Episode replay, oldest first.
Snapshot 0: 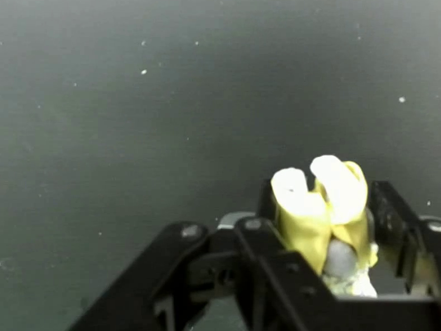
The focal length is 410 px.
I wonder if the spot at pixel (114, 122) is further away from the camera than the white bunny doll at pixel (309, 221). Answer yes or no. Yes.
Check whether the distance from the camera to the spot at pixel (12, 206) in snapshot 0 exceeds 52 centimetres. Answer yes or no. No.
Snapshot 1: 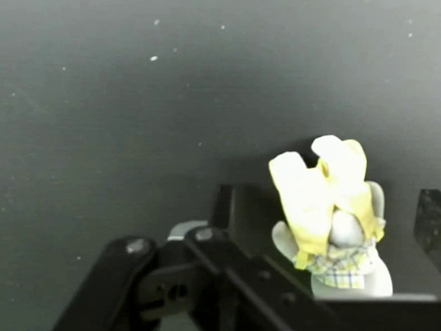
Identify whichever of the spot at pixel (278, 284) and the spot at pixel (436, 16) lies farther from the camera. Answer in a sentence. The spot at pixel (436, 16) is more distant.
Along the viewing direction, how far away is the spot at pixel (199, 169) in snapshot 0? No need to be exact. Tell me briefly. 21 centimetres.
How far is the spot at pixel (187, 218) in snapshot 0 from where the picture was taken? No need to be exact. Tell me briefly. About 23 centimetres from the camera.
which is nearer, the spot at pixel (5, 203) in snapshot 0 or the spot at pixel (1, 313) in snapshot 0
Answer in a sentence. The spot at pixel (5, 203) in snapshot 0 is closer.
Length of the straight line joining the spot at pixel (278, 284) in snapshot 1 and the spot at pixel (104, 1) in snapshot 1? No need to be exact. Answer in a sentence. They're about 12 centimetres apart.
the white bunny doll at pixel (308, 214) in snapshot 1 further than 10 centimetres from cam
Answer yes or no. Yes.
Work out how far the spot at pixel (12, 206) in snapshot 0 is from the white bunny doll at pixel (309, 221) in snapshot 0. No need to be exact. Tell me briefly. 17 centimetres or so.
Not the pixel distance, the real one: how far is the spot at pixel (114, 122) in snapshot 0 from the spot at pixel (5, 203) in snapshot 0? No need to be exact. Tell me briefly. About 8 centimetres, straight-line.
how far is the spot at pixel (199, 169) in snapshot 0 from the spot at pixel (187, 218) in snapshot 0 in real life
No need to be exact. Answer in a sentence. That's roughly 3 centimetres.
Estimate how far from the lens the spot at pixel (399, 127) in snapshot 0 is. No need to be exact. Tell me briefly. Maybe 19 centimetres.
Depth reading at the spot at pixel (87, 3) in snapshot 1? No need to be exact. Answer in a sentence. It's roughly 15 centimetres from the lens.
